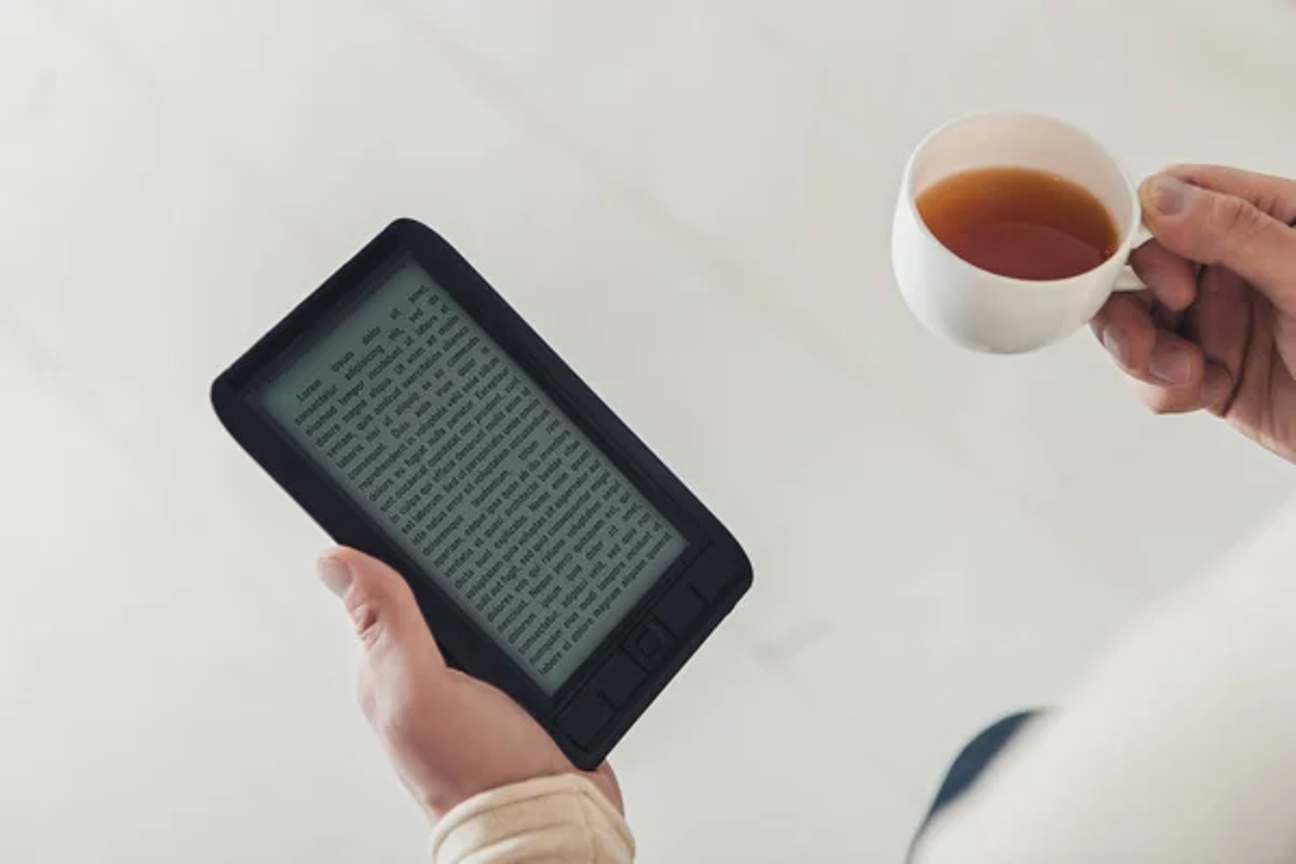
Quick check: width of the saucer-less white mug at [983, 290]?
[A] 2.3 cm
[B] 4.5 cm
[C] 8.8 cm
[C] 8.8 cm
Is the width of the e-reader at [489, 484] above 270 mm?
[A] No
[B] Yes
[A] No
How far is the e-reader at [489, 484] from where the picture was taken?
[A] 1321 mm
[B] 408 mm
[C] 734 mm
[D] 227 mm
[C] 734 mm
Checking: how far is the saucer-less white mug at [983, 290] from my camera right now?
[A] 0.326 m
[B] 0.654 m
[B] 0.654 m
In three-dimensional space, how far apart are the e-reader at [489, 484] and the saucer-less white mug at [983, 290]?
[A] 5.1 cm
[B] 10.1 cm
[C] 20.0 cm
[C] 20.0 cm
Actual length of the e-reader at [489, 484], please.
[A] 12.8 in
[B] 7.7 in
[B] 7.7 in
